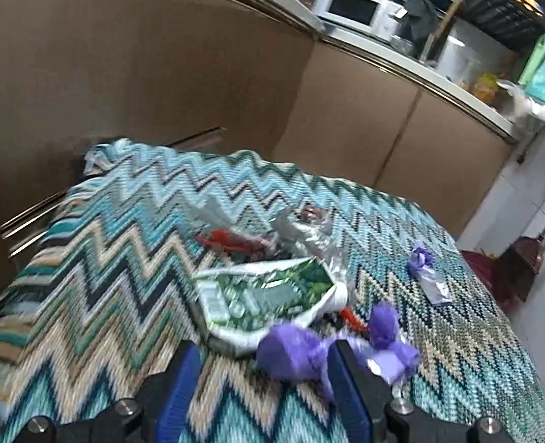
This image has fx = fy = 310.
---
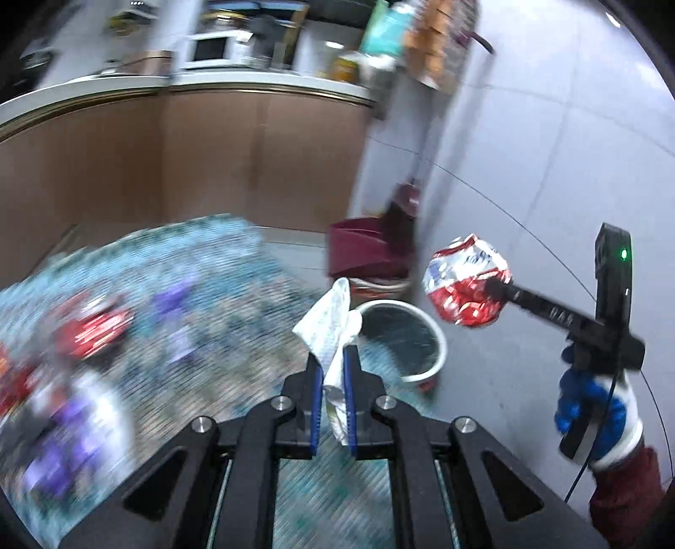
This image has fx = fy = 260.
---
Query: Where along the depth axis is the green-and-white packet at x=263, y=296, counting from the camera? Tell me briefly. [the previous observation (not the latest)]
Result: Maybe 24.5 cm.
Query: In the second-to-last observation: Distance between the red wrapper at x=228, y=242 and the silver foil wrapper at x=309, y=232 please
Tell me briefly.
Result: 7.9 cm
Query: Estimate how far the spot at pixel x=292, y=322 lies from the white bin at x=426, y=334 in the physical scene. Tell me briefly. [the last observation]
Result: It's about 47.5 cm.
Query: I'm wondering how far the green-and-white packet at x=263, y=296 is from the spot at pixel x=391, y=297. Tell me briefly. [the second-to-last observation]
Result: My estimate is 16.1 cm.
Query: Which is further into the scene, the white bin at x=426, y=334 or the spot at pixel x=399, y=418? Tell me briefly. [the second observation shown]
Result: I'd go with the white bin at x=426, y=334.
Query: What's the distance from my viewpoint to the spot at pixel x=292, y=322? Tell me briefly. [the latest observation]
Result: About 29.3 cm from the camera.
